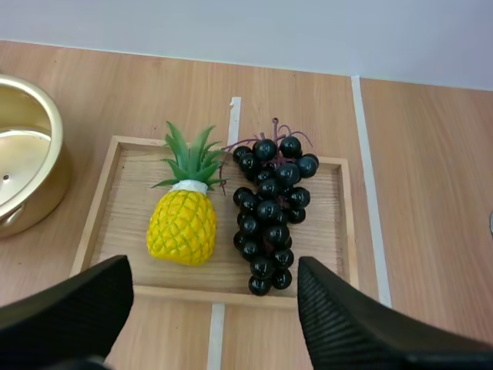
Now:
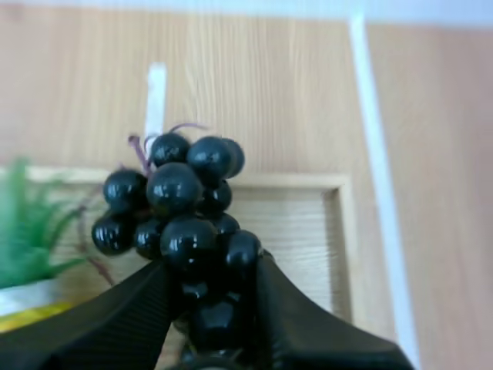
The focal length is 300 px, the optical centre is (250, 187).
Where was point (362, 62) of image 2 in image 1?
[357, 101]
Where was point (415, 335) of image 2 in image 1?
[385, 253]
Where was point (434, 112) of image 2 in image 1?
[401, 132]
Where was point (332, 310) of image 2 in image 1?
[334, 231]
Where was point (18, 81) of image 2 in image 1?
[158, 100]
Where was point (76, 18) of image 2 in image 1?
[190, 68]
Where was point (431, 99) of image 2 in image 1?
[400, 125]
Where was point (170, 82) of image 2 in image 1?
[243, 106]
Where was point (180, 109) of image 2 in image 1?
[249, 121]
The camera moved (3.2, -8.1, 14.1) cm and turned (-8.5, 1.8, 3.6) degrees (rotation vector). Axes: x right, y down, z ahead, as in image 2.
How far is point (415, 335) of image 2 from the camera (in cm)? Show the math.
In image 1: (385, 253)
Lens distortion: small
Without the rotation = (385, 253) rotated by (8.5, -1.8, -3.6) degrees = (374, 199)
Parallax in y = 199 - 335 = -136 px
Pixels from centre = 199 - 187 = 12 px
Depth = (focal length · move down - pixels from centre · move ahead) / parallax = (300 · (-8.1) - 12 · 14.1) / (-136) = (-2430 - 169.2) / (-136) = -2599.2 / (-136) = 19.1 cm
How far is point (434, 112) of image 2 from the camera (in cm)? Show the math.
In image 1: (401, 132)
Lens distortion: small
Without the rotation = (401, 132) rotated by (8.5, -1.8, -3.6) degrees = (390, 76)
Parallax in x = 390 - 434 = -44 px
Pixels from centre = 390 - 250 = 140 px
Depth = (focal length · move right - pixels from centre · move ahead) / parallax = (300 · 3.2 - 140 · 14.1) / (-44) = (960 - 1974) / (-44) = -1014 / (-44) = 23.0 cm
